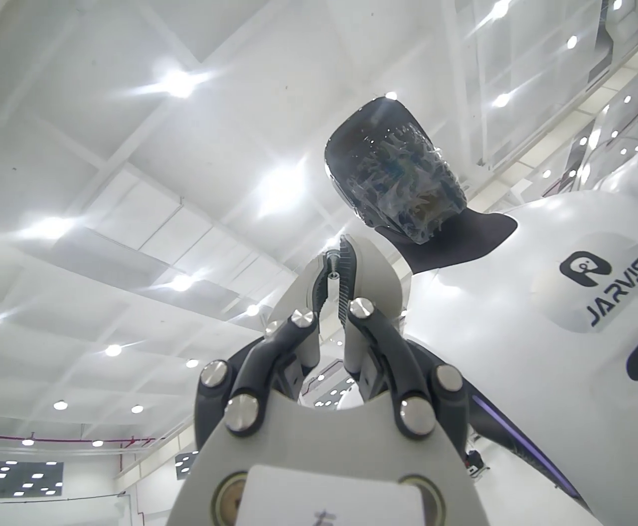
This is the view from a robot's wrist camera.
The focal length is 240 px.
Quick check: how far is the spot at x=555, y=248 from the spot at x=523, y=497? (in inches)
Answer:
122.3 inches
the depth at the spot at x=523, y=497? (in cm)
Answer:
184.2 centimetres
